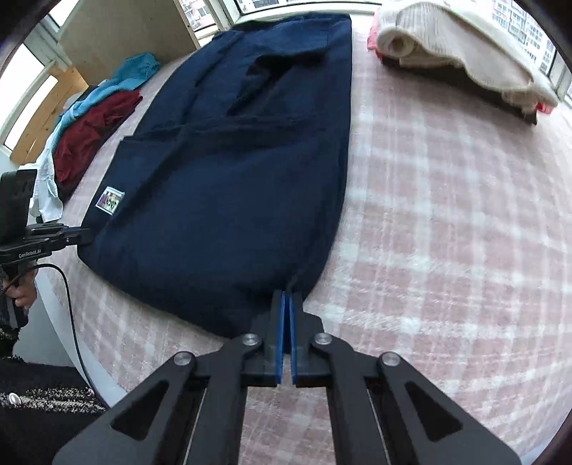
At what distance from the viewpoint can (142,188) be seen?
6.91 inches

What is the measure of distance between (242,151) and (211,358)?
15.3 cm

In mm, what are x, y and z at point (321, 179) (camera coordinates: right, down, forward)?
(23, -39, 142)

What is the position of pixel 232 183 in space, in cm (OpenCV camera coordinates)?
(-4.0, -4.0, 15.6)

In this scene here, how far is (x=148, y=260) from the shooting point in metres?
0.146

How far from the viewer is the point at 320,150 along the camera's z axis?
15.1 cm

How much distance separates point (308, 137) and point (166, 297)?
16.0 centimetres

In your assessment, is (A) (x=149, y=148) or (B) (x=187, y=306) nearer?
(B) (x=187, y=306)

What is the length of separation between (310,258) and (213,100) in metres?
0.220

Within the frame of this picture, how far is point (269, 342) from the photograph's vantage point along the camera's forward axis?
0.080m

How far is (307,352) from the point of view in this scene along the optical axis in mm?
75

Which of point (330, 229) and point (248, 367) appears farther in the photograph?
point (330, 229)

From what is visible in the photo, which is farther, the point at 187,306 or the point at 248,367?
the point at 187,306

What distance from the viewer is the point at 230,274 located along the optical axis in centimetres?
12.8

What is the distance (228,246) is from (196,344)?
73 millimetres

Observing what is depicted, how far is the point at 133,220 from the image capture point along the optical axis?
16.9 cm

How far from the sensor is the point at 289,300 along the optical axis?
11.2 centimetres
